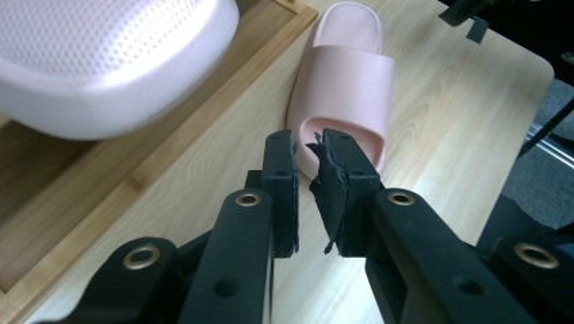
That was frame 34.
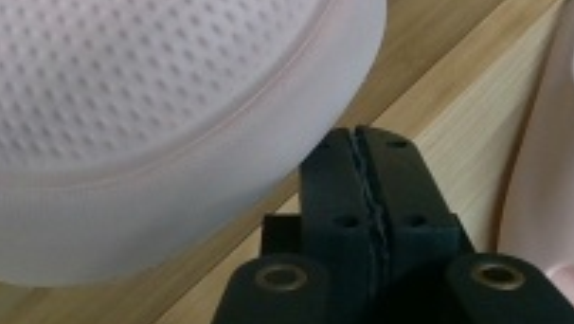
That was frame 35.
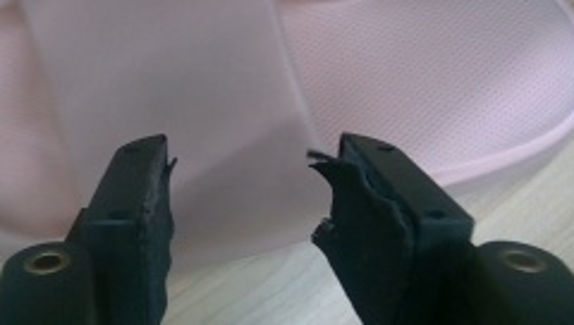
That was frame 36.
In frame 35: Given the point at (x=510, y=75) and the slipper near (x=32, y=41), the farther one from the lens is the point at (x=510, y=75).
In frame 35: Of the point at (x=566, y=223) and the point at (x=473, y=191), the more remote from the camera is the point at (x=473, y=191).
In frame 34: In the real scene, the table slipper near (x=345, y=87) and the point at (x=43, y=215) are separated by 30.8 centimeters, point to point.
